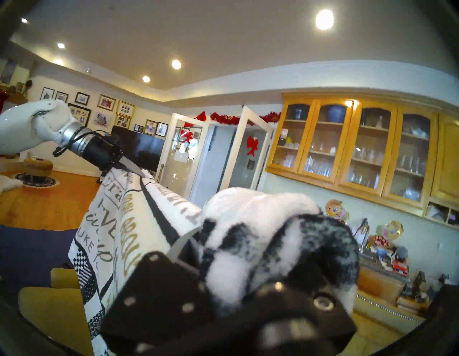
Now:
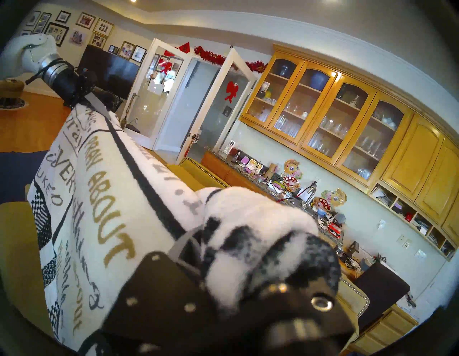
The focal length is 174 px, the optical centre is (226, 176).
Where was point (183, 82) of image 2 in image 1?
[206, 147]
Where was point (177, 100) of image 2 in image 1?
[202, 164]
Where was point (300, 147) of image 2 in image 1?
[338, 185]
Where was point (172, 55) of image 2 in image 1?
[191, 125]
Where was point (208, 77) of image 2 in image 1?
[227, 138]
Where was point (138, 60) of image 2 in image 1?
[162, 135]
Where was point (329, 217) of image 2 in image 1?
[390, 254]
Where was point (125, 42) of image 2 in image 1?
[148, 120]
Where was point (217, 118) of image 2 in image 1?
[243, 173]
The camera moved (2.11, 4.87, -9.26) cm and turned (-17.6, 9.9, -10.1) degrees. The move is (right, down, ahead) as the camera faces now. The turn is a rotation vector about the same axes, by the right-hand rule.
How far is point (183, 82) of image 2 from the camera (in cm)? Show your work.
Match in image 1: (206, 147)
Lens distortion: small
Corrected for the turn = (206, 147) rotated by (17.6, -9.9, 10.1) degrees = (182, 78)
Disparity in y = 78 - 82 = -4 px, too small to triangulate
Estimated depth: about 332.7 cm
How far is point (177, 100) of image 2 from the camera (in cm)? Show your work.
Match in image 1: (202, 164)
Lens distortion: small
Corrected for the turn = (202, 164) rotated by (17.6, -9.9, 10.1) degrees = (175, 98)
Disparity in x = 175 - 177 = -2 px, too small to triangulate
Estimated depth: about 350.2 cm
